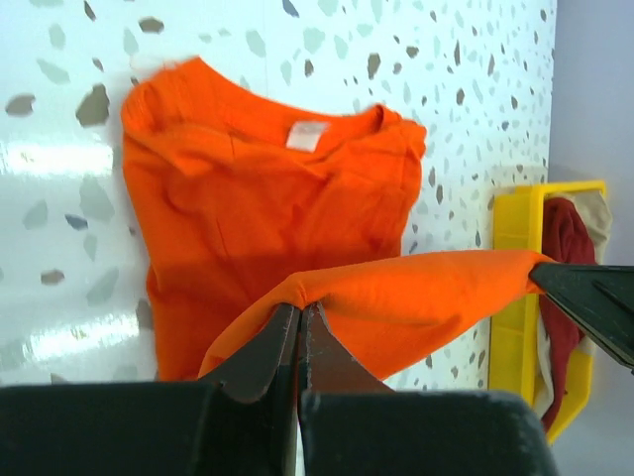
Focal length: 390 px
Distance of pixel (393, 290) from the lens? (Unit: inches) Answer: 6.3
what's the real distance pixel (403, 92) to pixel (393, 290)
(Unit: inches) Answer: 10.5
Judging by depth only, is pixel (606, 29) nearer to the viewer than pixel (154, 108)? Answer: no
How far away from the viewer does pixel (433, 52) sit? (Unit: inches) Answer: 15.3
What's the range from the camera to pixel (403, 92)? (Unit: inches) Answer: 14.4
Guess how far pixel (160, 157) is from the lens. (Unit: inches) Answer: 8.6
